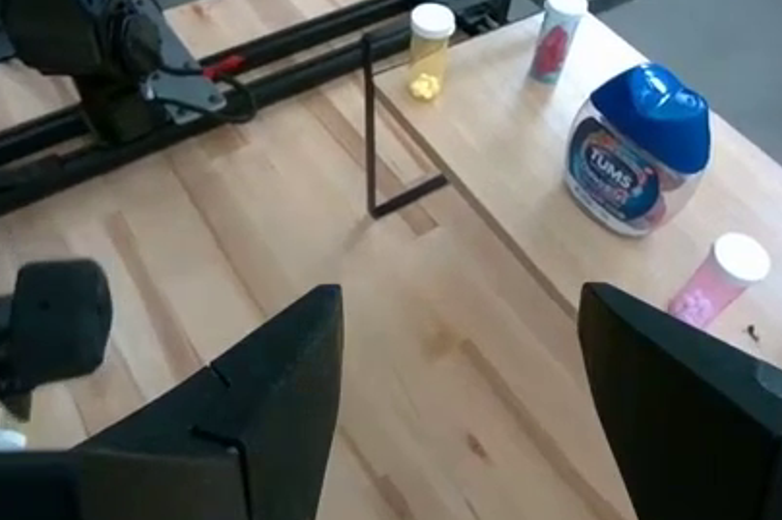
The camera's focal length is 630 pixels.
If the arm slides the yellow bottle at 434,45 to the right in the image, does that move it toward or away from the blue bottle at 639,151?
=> Toward
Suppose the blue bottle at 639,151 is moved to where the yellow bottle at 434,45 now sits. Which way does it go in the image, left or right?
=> Left
